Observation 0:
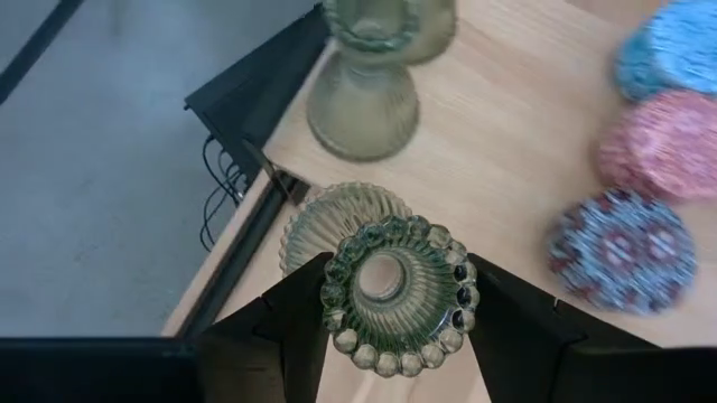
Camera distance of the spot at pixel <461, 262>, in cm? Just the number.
8.8
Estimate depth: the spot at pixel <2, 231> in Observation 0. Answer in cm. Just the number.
114.2
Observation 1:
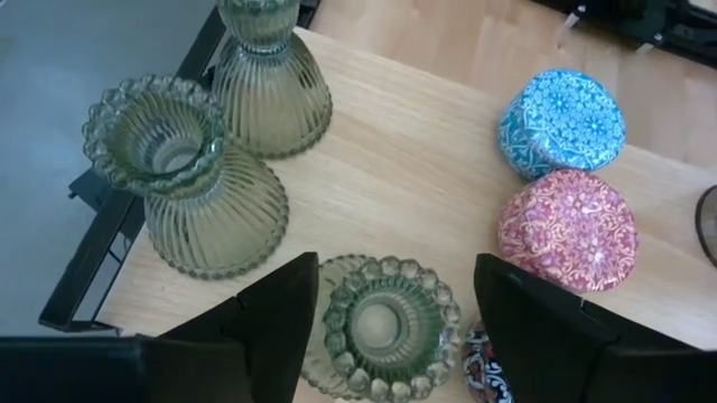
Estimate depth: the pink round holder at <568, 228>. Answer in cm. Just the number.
17.4
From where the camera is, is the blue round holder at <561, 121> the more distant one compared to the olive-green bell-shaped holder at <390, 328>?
Yes
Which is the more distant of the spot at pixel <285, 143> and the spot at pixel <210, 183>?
spot at pixel <285, 143>
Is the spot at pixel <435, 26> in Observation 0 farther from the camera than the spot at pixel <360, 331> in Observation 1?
Yes
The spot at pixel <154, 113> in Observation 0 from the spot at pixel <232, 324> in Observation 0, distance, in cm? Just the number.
141.0
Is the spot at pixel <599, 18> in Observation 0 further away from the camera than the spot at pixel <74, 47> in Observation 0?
No
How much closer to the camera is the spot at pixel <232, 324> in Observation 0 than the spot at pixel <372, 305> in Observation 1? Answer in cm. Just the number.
4.2
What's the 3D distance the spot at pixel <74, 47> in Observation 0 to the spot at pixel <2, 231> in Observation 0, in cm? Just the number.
67.2
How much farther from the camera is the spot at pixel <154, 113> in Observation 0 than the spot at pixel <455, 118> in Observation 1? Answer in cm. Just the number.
101.3
